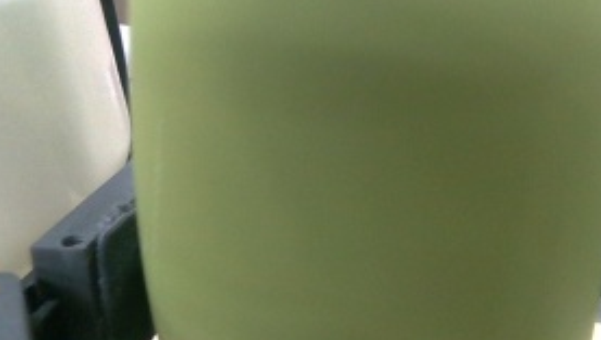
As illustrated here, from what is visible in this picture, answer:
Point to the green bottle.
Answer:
(367, 96)

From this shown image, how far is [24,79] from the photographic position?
0.088 m

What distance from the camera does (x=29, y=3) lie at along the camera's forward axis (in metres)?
0.084

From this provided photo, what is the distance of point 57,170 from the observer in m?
0.099

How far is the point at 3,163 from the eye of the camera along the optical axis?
8.8 cm

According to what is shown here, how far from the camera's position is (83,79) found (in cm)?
10.2

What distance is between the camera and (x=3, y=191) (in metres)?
0.090

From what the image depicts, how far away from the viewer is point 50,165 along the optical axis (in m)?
0.097
